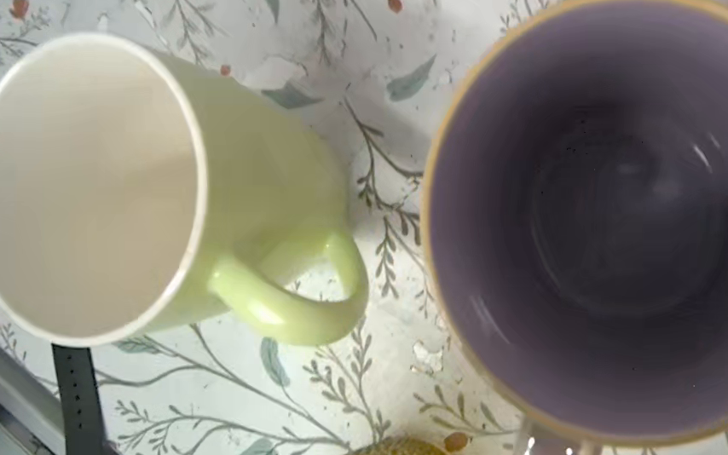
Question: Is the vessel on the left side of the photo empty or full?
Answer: It looks empty.

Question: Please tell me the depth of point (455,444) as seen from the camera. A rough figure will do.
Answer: Its depth is about 242 mm.

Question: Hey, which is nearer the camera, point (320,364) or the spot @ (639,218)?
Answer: It looks like the spot @ (639,218) is nearer.

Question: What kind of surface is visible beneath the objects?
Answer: A white surface with a leafy plant print

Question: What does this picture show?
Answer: A close-up view of a pale green mug with a cream interior beside a larger cup with a purple interior and a tan rim, on a white surface printed with leaves and sprigs.

